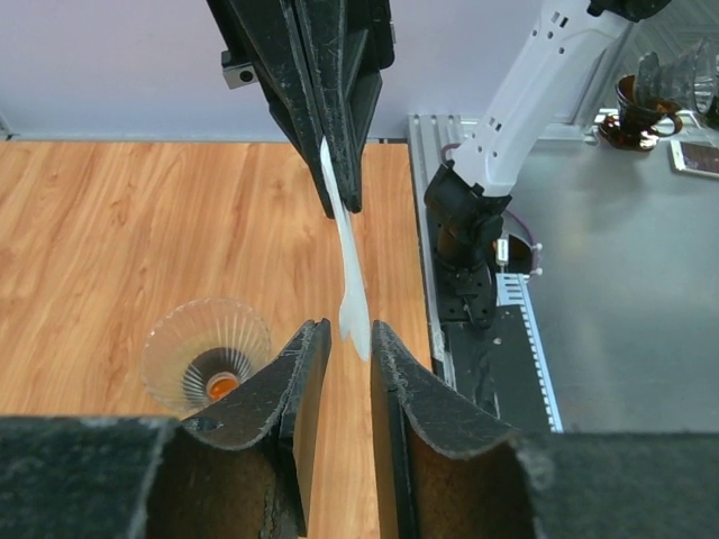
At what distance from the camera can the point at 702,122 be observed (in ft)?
2.802

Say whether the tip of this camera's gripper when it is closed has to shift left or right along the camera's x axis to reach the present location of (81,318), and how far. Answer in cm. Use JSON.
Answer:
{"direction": "left", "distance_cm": 34.0}

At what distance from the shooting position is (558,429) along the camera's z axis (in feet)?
1.715

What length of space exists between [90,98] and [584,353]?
0.851m

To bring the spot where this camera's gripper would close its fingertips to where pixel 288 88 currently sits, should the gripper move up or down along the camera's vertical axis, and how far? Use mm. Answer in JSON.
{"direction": "up", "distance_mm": 81}

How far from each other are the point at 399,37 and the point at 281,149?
0.251 m

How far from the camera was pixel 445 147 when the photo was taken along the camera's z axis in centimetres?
80.4

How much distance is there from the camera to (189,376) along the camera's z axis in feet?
1.288

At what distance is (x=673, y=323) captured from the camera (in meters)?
0.609

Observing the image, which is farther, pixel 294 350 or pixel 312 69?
pixel 312 69

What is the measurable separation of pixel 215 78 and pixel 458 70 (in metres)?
0.396

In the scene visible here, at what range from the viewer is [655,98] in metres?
0.735

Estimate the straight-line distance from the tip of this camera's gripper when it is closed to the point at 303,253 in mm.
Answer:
520

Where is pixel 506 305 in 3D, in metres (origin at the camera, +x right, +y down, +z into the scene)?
(0.185, 0.046, 0.616)

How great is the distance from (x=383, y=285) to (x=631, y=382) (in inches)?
12.25

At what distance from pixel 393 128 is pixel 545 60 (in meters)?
0.433

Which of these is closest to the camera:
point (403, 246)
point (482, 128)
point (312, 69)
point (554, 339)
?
point (312, 69)

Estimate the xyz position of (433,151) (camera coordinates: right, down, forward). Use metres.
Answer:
(0.120, -0.194, 0.801)

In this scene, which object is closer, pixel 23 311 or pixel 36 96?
pixel 23 311

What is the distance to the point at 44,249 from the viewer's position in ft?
2.143

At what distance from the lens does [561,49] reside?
445 millimetres

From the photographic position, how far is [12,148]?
2.552 feet

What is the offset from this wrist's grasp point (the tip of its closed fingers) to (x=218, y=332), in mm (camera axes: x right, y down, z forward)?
(-113, 34, 253)

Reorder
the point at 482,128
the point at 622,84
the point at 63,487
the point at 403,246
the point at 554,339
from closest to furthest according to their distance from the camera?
the point at 63,487, the point at 482,128, the point at 554,339, the point at 403,246, the point at 622,84

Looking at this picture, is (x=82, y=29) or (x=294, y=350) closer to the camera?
(x=294, y=350)

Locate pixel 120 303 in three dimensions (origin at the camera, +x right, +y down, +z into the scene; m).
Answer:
(-0.302, 0.043, 0.605)

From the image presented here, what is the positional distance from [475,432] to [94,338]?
60.8 centimetres
